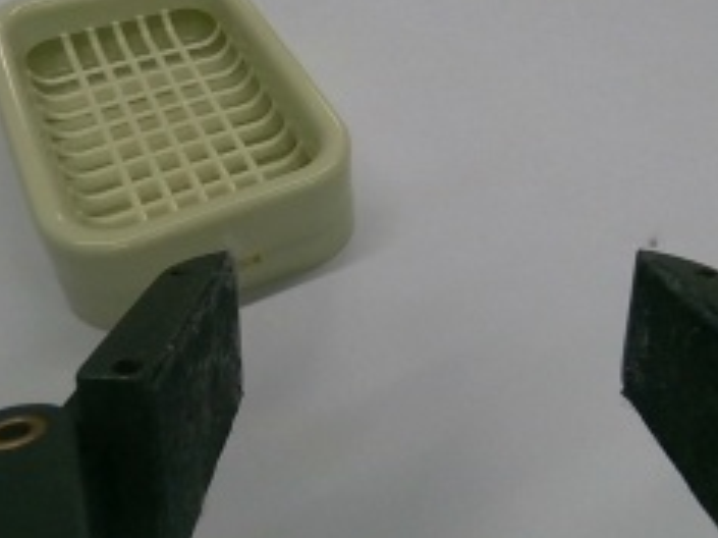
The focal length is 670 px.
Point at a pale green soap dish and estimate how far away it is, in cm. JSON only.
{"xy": [175, 129], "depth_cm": 20.6}
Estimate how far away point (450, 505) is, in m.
0.155
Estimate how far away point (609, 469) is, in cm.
16.2
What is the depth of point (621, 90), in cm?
25.6
